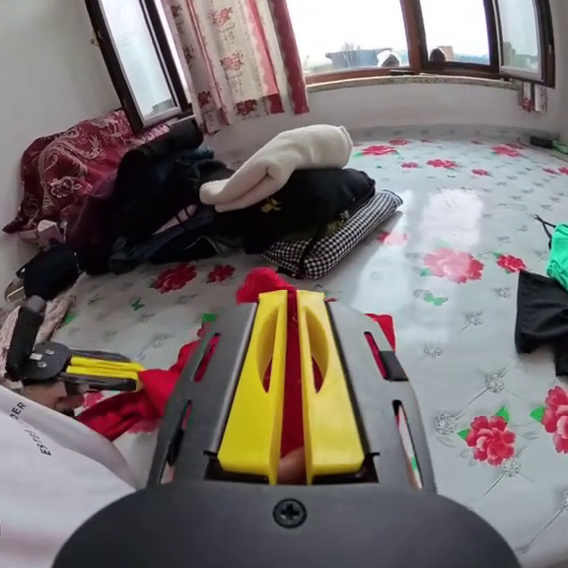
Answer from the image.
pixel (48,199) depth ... 43 in
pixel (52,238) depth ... 43 in
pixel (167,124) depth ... 66 in
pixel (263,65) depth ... 53 in
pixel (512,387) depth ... 13 in
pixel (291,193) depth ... 23 in
